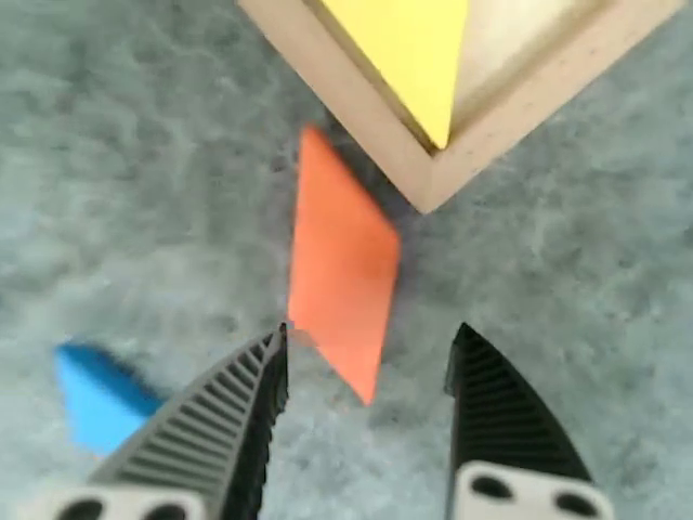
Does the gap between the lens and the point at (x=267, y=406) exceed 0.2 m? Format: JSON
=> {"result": false}
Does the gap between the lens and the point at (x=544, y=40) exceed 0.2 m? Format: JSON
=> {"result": false}
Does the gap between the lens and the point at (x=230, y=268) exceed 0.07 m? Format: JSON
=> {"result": true}
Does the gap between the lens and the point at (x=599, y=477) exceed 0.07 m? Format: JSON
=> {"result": true}
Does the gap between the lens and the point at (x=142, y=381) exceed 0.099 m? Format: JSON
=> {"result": true}
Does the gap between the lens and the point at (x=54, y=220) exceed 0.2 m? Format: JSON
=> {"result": false}
